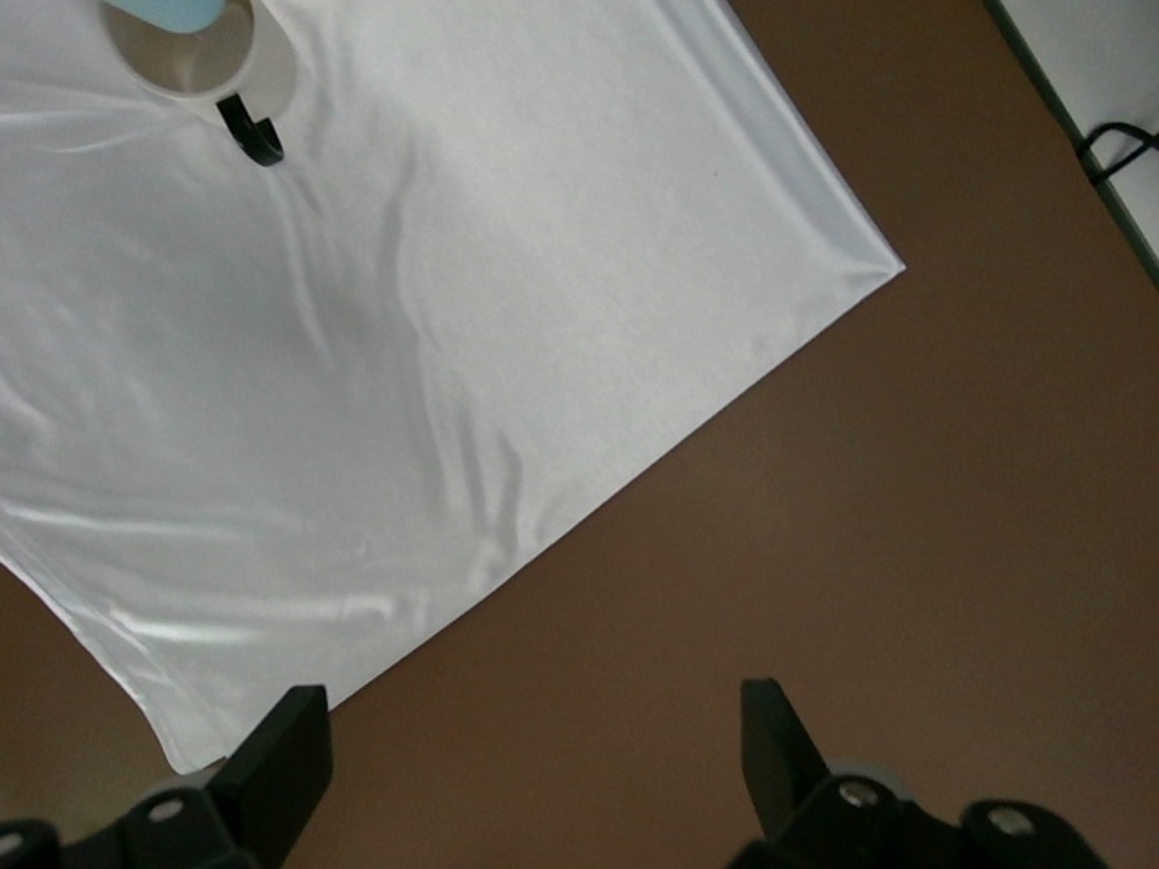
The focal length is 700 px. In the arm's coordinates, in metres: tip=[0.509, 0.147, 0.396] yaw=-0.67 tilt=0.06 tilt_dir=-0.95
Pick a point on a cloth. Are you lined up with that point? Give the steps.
Cloth: at (316, 390)
Where the gripper would land: (535, 446)
Error right in the picture: about -0.170 m
Error up in the picture: about 0.048 m
Picture right, in the arm's axes = (cos(yaw), sin(yaw)) = (cos(-0.67), sin(-0.67)) = (0.784, -0.621)
Picture up, in the arm's axes = (-sin(yaw), cos(yaw)) = (0.621, 0.784)
Move = error right * picture right + error up * picture up = -0.170 * (0.784, -0.621) + 0.048 * (0.621, 0.784) = (-0.103, 0.143) m
Target = tip + move = (0.509, 0.147) + (-0.103, 0.143) = (0.406, 0.290) m
Length of the move = sqrt((-0.103)^2 + 0.143^2) = 0.176 m
Lined up (within 0.02 m)? 0.176 >= 0.02, so no
